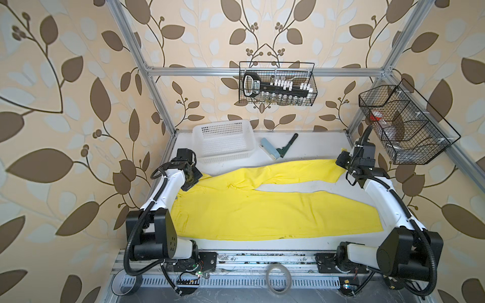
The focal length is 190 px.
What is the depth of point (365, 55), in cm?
88.8
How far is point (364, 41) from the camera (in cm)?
83.8
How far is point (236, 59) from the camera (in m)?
0.906
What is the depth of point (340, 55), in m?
0.884
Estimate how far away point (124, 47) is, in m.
0.815
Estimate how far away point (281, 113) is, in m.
1.156
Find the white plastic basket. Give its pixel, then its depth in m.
(216, 141), 1.180 m
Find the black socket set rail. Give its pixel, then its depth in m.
(252, 85), 0.865 m
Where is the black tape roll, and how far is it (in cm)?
(138, 282), 71.9 cm
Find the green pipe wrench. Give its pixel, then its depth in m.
(283, 151), 1.115 m
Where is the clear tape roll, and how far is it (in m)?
(286, 289), 0.667 m
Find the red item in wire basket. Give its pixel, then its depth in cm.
(377, 116), 82.2 cm
